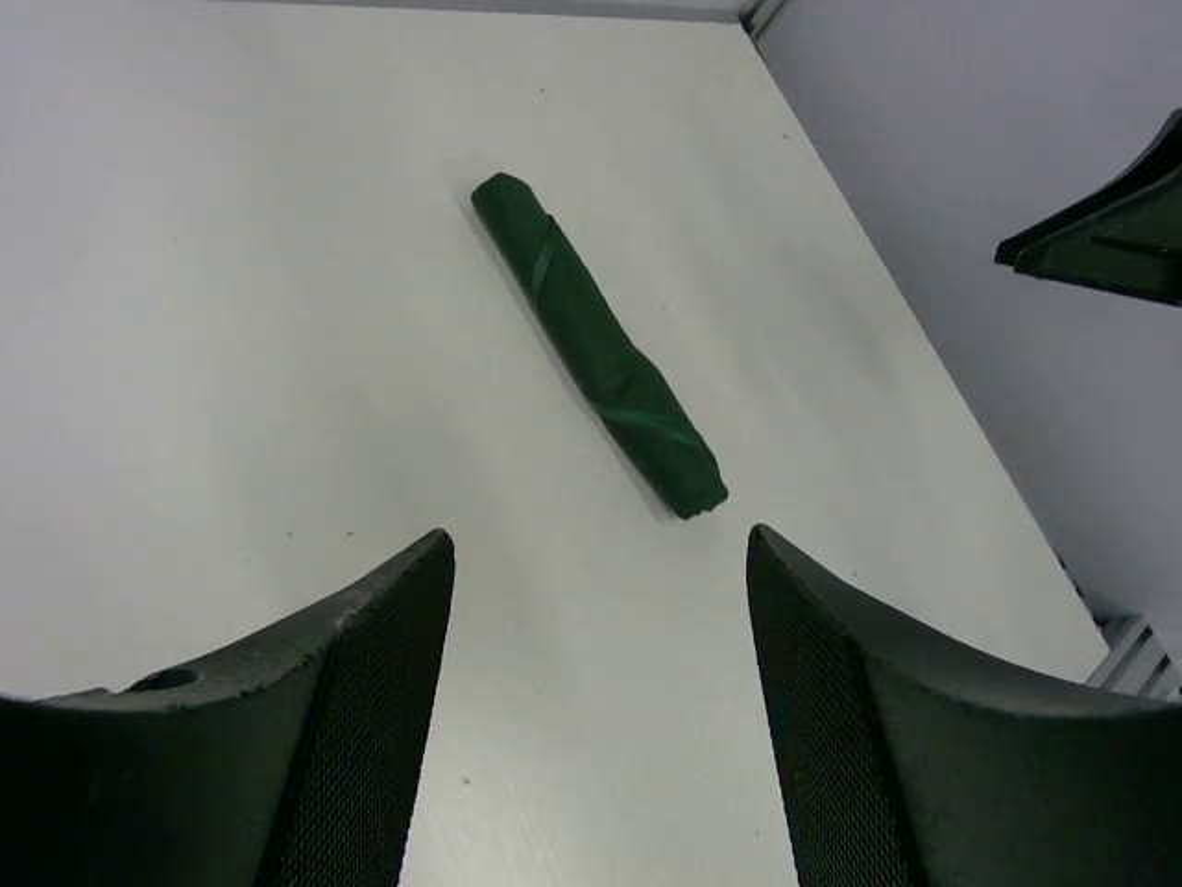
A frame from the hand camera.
How long is the napkin at (595, 344) from one end to the other? Report lengths in mm. Reply in plain English.
Answer: The actual length of the napkin at (595, 344) is close to 256 mm.
In this image, is the napkin at (595, 344) narrower than 30 mm? (yes/no)
Answer: no
Find the distance between the napkin at (595, 344) and the camera. Report lengths in mm. Reply in plain English.
Answer: The camera sees the napkin at (595, 344) at a depth of 462 mm.
